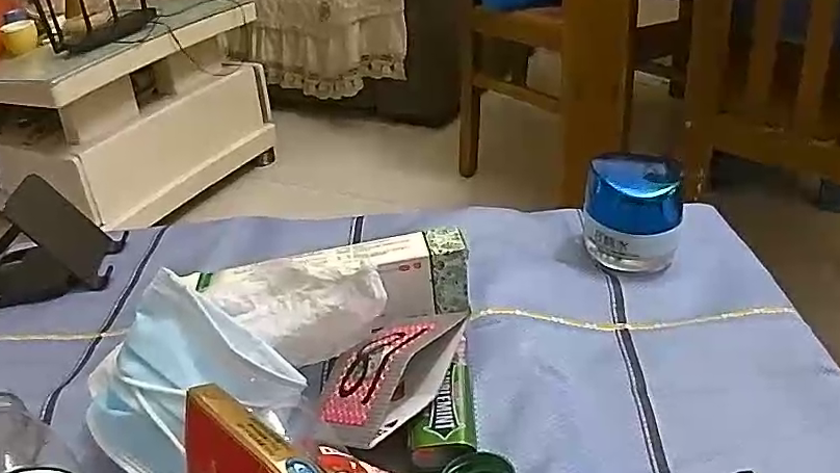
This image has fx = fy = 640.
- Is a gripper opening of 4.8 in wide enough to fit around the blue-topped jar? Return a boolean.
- True
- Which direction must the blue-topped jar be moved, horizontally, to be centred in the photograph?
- Left
